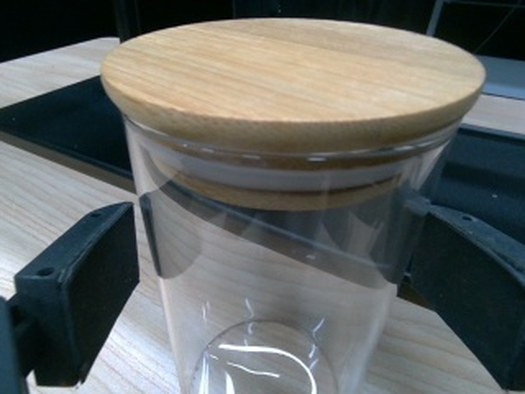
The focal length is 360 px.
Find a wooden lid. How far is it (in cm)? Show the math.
Position in the image: (258, 86)
Edge pixels: (105, 85), (479, 85)
Apparent span = 479 − 105 = 374 px
True span ≈ 5.6 cm
Depth = focal length × true span ÷ apparent span = 360 × 5.6 ÷ 374 = 5.4 cm
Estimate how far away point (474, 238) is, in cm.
7.3
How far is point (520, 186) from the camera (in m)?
0.234
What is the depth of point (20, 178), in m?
0.265
